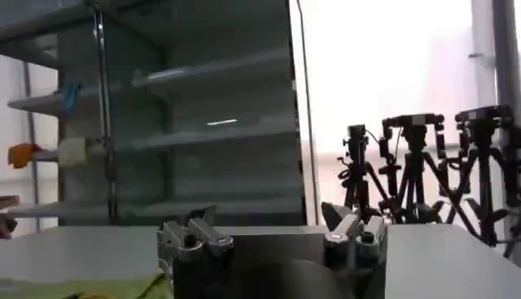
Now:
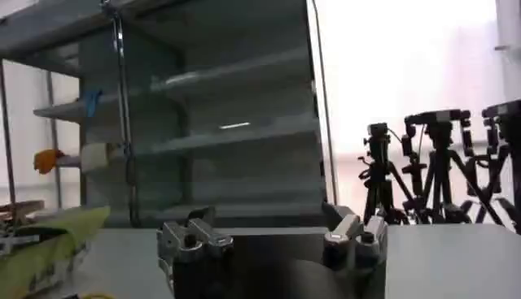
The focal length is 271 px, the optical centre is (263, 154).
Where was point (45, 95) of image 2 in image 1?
[21, 86]
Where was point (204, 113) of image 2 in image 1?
[188, 110]
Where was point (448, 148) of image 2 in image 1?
[423, 150]
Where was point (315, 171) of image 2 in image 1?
[295, 170]
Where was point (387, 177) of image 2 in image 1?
[364, 177]
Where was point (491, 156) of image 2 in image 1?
[462, 159]
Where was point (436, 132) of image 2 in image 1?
[412, 134]
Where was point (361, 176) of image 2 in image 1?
[340, 176]
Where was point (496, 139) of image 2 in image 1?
[467, 143]
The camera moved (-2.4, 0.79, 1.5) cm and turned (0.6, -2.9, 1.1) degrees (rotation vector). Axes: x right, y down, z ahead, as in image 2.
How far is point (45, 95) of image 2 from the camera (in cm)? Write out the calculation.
In image 1: (21, 86)
Lens distortion: small
With the camera's turn undone = (21, 86) rotated by (-0.6, 2.9, -1.1) degrees = (44, 96)
Shift in x = 44 - 45 = -1 px, too small to triangulate
Depth by eye ≈ 250.5 cm
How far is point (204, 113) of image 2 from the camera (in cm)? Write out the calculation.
In image 1: (188, 110)
Lens distortion: small
With the camera's turn undone = (188, 110) rotated by (-0.6, 2.9, -1.1) degrees = (202, 115)
Shift in x = 202 - 204 = -2 px, too small to triangulate
Depth by eye ≈ 176.9 cm
